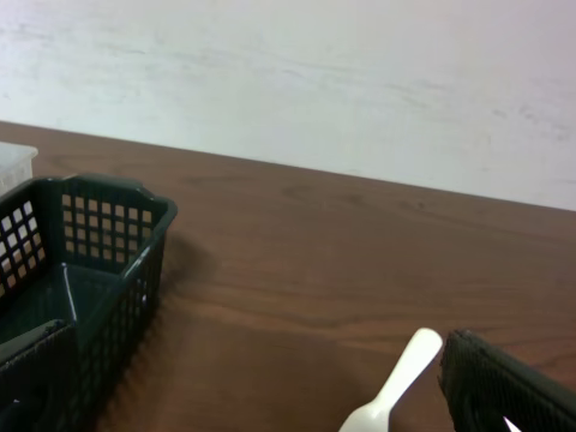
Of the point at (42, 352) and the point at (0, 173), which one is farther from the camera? The more distant is the point at (0, 173).
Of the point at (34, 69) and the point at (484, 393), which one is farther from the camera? The more distant is the point at (34, 69).
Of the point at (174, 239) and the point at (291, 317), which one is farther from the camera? The more distant is the point at (174, 239).
